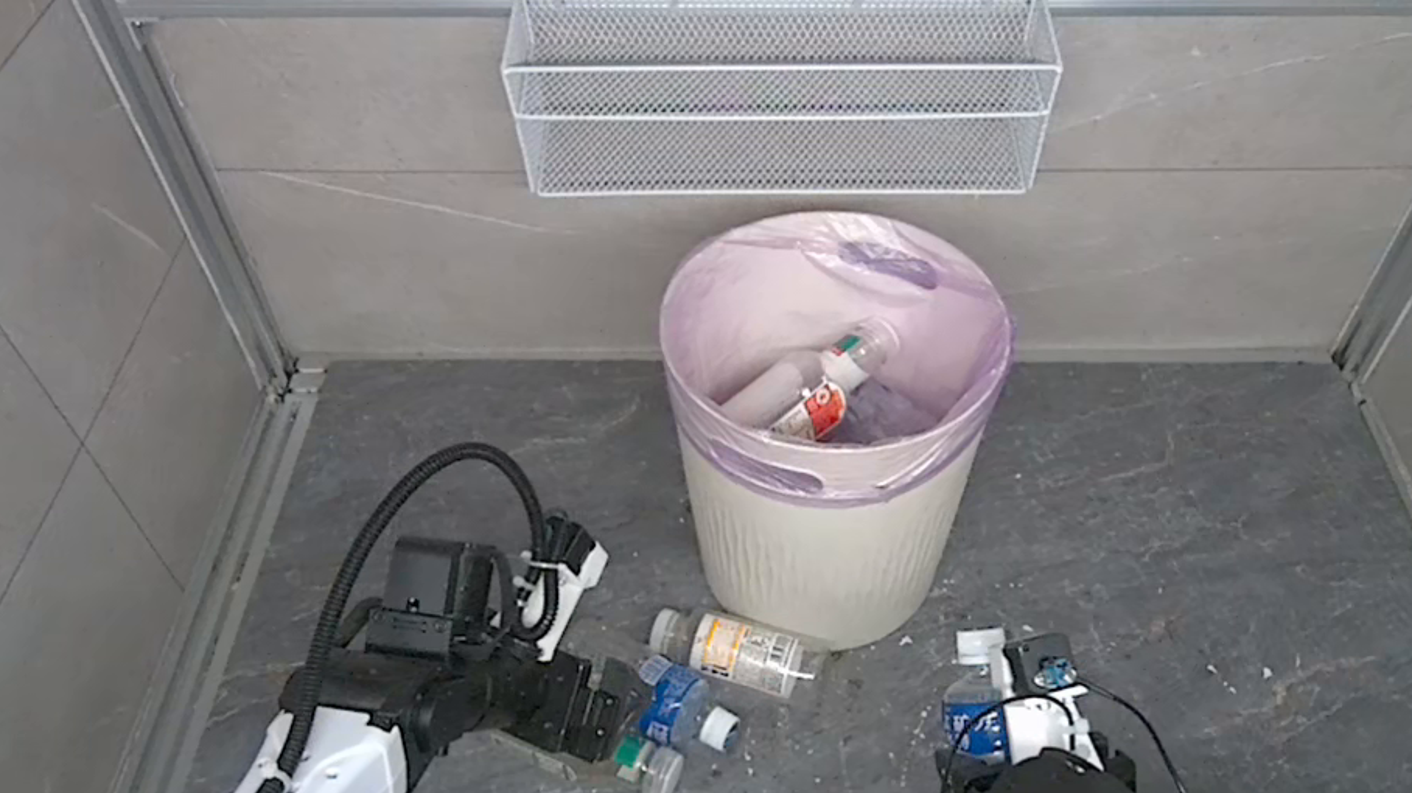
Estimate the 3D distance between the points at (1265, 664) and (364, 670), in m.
0.77
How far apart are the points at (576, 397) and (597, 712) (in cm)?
50.5
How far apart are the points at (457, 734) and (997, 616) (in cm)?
54.7
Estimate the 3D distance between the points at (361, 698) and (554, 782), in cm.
36.0
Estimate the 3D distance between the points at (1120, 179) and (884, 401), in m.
0.35
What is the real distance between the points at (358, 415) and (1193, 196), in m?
0.88
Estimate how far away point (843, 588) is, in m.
0.92
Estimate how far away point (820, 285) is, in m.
0.96
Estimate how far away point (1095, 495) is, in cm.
112.0
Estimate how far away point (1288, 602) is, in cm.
104.2
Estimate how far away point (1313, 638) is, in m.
1.02
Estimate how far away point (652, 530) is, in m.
1.10
